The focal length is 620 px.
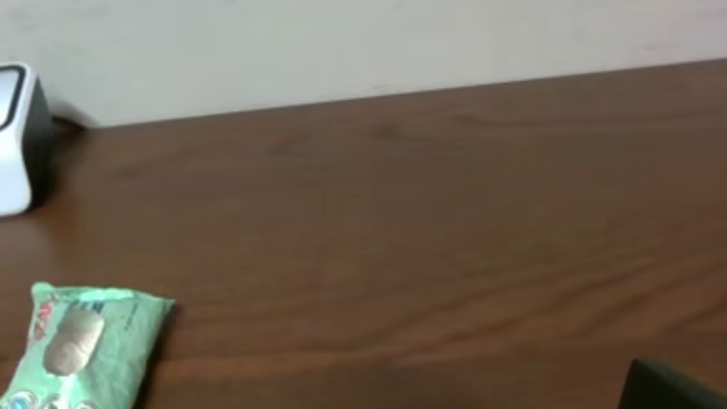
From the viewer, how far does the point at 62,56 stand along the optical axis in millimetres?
547

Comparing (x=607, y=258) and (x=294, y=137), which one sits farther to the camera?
(x=294, y=137)

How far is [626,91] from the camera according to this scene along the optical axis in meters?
0.594

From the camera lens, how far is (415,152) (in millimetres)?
515

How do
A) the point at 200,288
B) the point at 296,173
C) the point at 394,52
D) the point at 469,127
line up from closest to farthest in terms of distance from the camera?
the point at 200,288 → the point at 296,173 → the point at 469,127 → the point at 394,52

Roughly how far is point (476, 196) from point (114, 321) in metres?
0.264

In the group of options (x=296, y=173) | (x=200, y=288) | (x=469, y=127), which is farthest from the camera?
(x=469, y=127)

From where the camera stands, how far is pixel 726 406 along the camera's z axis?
83 mm

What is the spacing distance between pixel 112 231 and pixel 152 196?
5.0cm

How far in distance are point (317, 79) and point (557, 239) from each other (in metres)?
0.286

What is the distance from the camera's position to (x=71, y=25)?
1.756 ft

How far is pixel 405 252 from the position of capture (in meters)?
0.404

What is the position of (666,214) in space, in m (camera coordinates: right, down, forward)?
(0.196, 0.006, 0.430)

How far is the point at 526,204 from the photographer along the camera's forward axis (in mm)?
445

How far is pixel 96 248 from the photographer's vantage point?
0.419m

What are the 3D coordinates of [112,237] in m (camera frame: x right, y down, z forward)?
(-0.180, 0.023, 0.430)

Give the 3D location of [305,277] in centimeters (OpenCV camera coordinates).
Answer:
(-3.6, 4.5, 38.4)

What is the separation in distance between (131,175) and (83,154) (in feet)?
0.239

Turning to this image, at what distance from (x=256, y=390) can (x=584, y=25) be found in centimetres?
46.9

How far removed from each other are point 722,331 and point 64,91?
21.56 inches

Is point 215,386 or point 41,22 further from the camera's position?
point 41,22

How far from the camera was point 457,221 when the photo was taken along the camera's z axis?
430 millimetres

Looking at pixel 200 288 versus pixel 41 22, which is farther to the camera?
pixel 41 22
